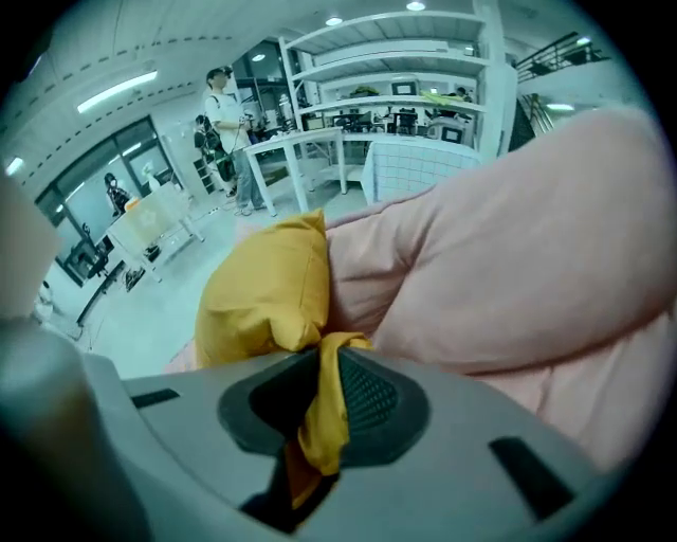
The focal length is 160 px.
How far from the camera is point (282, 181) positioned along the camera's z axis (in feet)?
8.560

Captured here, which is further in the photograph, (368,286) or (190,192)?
(190,192)

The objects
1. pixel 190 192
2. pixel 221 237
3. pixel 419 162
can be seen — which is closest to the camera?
pixel 419 162

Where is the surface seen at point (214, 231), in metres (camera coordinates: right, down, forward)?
(-1.455, -0.490, 1.718)

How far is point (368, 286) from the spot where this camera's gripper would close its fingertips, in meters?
0.094

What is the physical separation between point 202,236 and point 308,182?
1507mm

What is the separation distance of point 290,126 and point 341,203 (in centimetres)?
89.9

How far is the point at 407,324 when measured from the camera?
0.455 ft

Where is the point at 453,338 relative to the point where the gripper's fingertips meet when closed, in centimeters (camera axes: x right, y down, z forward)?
(10.0, -0.1, -0.7)

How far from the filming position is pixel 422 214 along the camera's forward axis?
135mm

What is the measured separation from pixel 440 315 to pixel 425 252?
58mm

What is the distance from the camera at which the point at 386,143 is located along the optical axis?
2.477 feet

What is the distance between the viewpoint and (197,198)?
286.0 cm

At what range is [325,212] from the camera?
1.569 meters

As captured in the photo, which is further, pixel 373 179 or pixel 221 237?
pixel 221 237

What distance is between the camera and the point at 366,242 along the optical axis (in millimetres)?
178

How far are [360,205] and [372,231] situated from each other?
1.544m

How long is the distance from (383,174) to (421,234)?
0.981 meters

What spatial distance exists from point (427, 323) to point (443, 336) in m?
0.017

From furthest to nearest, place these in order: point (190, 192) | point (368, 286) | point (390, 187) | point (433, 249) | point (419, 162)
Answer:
point (190, 192) → point (390, 187) → point (419, 162) → point (368, 286) → point (433, 249)

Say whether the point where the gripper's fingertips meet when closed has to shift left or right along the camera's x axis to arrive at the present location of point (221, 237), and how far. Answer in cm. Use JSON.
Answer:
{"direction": "left", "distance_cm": 120.7}

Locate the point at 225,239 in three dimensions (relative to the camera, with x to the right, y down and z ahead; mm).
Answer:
(-1119, -328, 1520)

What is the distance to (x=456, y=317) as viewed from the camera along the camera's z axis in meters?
0.101

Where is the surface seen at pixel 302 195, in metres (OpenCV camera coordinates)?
(-0.244, -0.638, 1.276)

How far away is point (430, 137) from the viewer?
3.925 feet

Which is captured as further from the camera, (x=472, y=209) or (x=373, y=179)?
(x=373, y=179)
